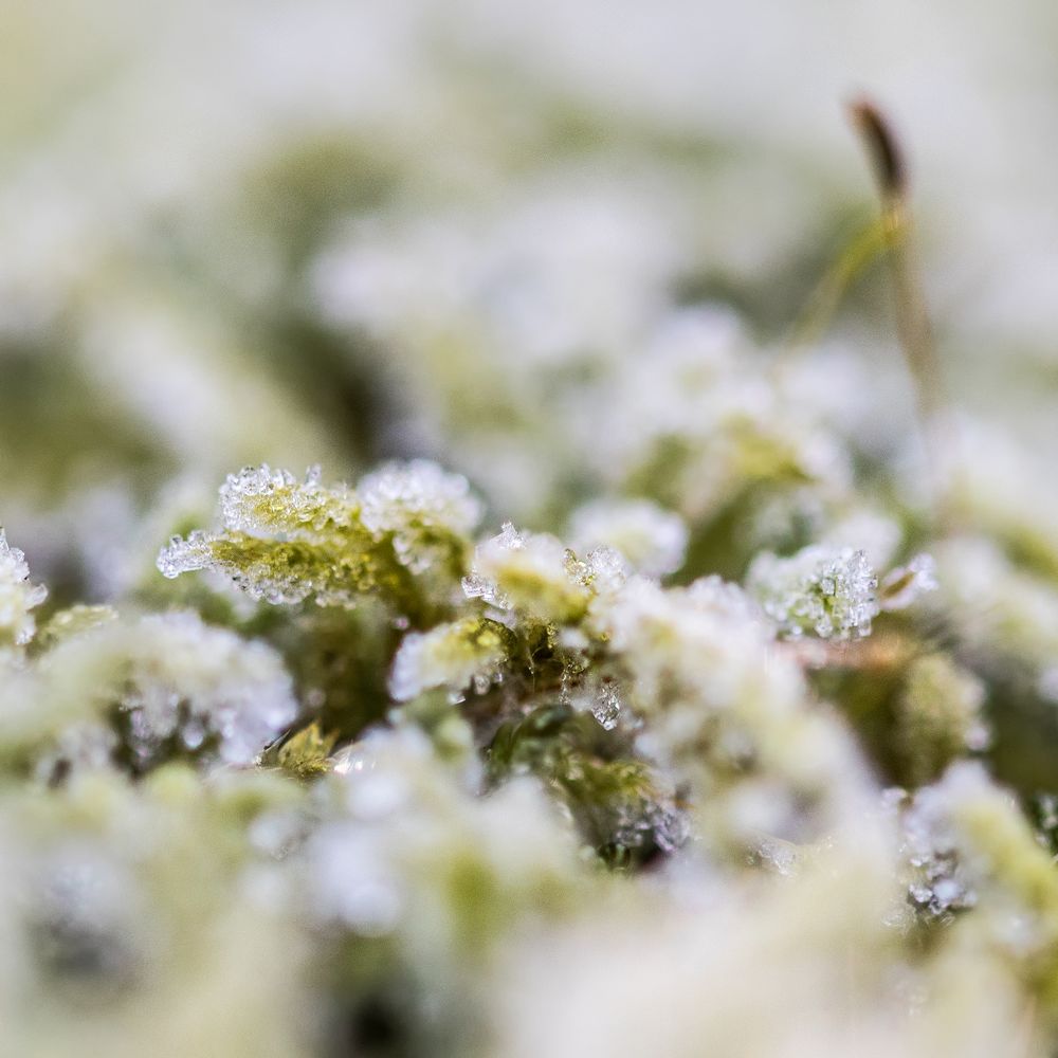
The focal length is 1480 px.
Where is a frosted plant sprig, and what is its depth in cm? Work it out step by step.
Pixel: (335, 536)
Endpoints: (161, 552), (475, 524)
Apparent size = sqrt((475 - 161)^2 + (552 - 524)^2) = 315 px
Actual size: about 1.0 cm
Distance from the camera = focal length * actual size / apparent size = 1480 * 1.0 / 315 = 4.7 cm
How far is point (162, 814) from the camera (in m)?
0.04
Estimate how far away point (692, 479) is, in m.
0.06
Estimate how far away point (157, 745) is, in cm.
4.4
